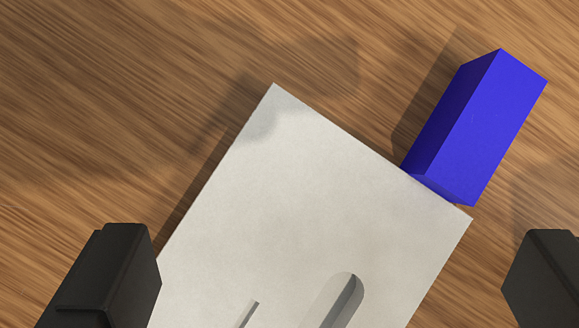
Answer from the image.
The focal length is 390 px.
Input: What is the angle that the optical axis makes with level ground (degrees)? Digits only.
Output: 84
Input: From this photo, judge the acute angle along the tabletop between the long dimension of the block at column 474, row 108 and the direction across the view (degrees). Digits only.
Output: 58
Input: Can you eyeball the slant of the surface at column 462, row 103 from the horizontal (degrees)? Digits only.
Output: 90
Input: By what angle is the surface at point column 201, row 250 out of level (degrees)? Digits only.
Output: 0
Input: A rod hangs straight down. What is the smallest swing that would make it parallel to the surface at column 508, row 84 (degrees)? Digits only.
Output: 90
